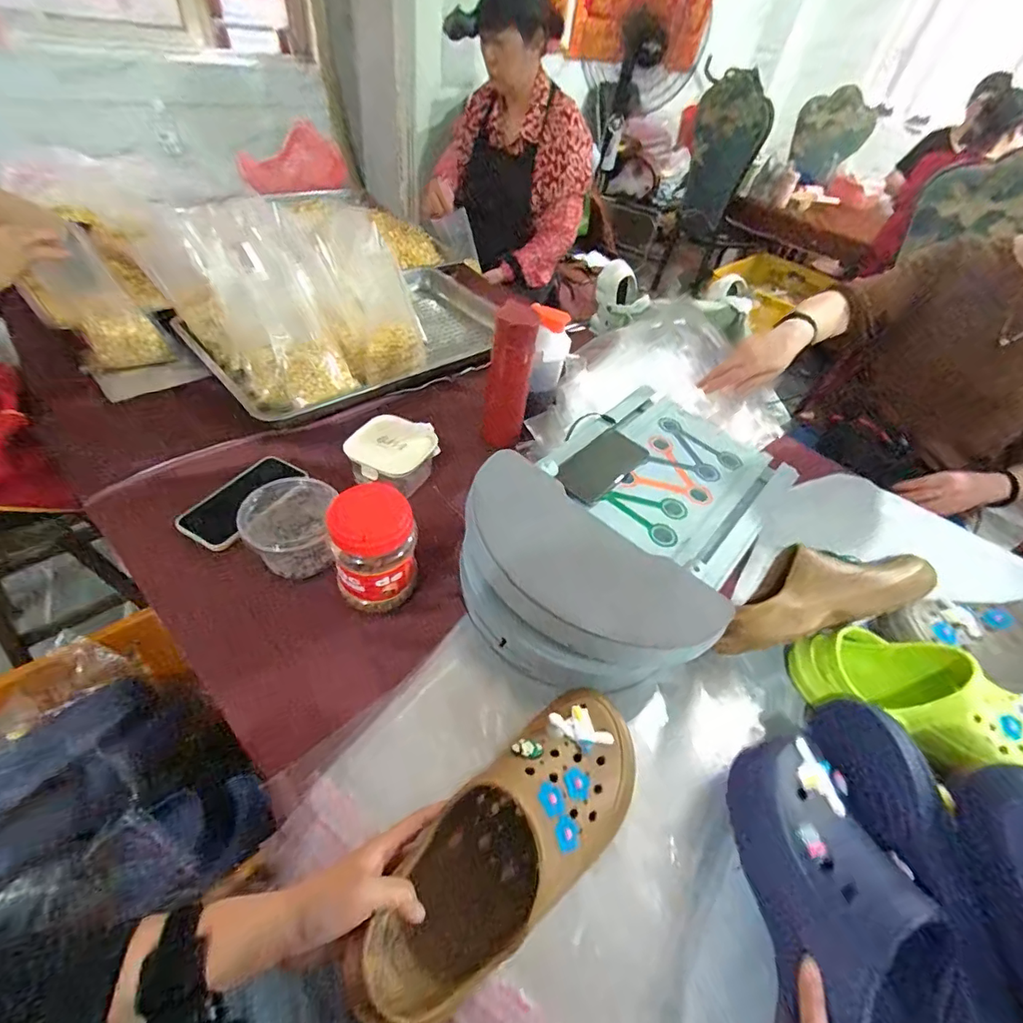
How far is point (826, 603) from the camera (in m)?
0.55
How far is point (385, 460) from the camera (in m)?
0.69
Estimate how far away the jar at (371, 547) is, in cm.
54.8
